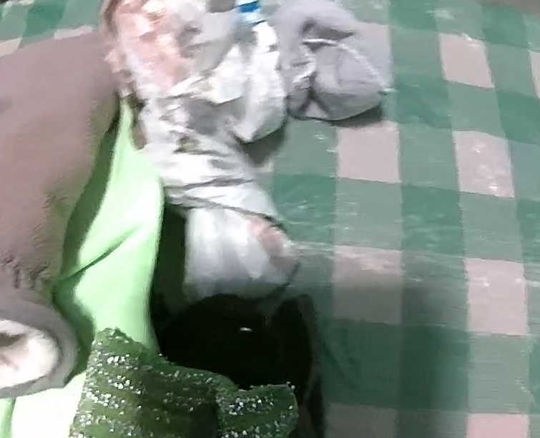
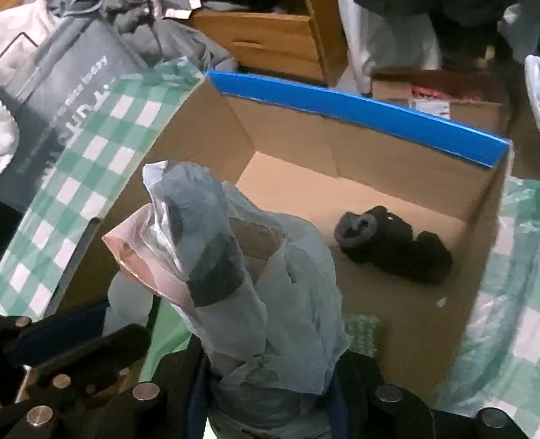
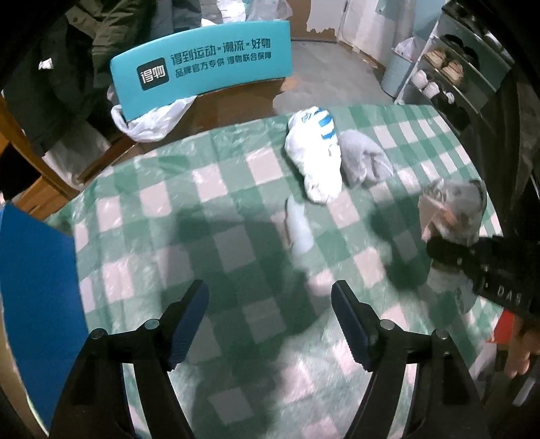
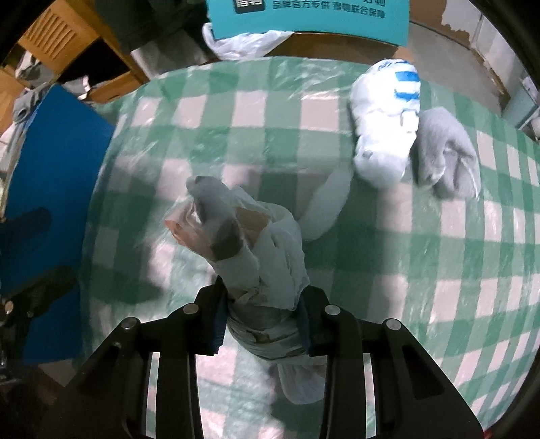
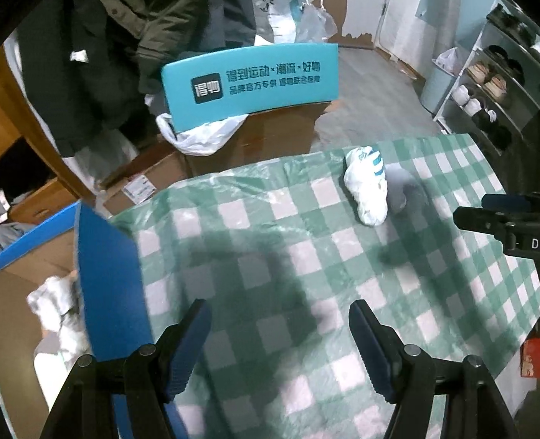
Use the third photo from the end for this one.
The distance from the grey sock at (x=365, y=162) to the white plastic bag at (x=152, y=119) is 34.9 cm.
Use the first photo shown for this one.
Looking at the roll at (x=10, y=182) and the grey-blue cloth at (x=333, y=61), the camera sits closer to the roll.
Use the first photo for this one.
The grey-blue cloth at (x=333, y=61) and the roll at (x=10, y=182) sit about 14.1 cm from each other.
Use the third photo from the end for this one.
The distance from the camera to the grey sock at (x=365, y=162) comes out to 17.8 cm.
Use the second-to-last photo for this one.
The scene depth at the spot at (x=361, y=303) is 12.1 cm.
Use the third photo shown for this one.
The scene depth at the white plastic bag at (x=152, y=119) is 29.2 cm.
